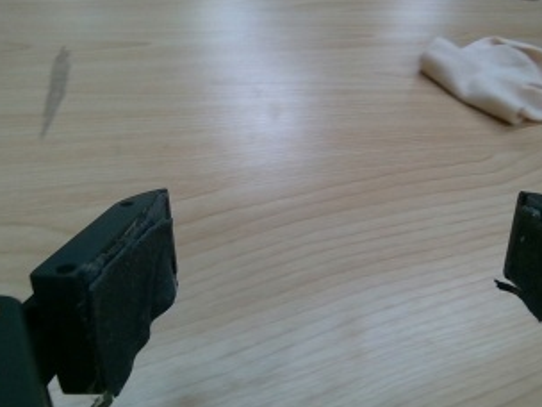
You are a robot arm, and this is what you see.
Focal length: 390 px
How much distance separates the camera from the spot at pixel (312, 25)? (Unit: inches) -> Roughly 12.3 in.
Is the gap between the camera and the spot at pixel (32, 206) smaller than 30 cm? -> Yep.
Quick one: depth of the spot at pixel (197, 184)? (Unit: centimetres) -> Roughly 18.6 cm.
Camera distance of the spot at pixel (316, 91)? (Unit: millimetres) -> Roughly 248 mm.
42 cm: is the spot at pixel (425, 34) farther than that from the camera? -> Nope.
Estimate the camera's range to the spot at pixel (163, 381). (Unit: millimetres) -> Roughly 127 mm.
